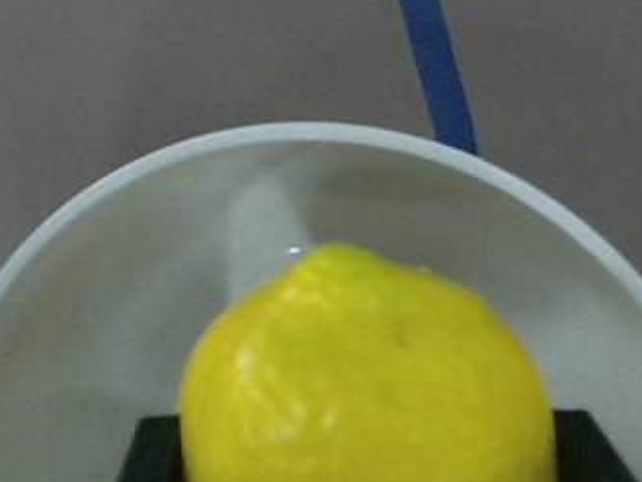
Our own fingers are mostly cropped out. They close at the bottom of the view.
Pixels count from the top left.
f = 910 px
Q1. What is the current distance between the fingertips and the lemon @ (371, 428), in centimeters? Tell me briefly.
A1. The lemon @ (371, 428) lies roughly 2.5 centimeters from the fingertips.

